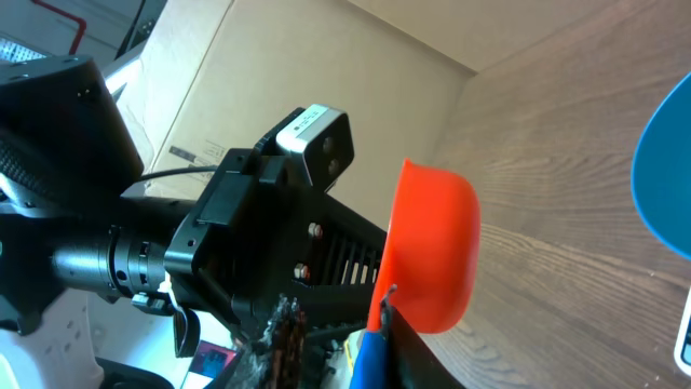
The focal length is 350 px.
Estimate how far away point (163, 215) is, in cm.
17.2
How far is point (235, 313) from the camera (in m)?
0.14
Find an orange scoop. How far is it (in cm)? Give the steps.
Pixel: (433, 241)
Endpoints: (385, 244), (476, 264)
Size in pixels = √((476 - 385)² + (264 - 244)²) = 93 px
Physical size ≈ 2.9 cm
Distance = focal length × physical size / size in pixels = 350 × 2.9 / 93 = 10.9 cm
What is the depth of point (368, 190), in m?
0.97
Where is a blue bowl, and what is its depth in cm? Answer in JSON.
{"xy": [661, 171], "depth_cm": 25.8}
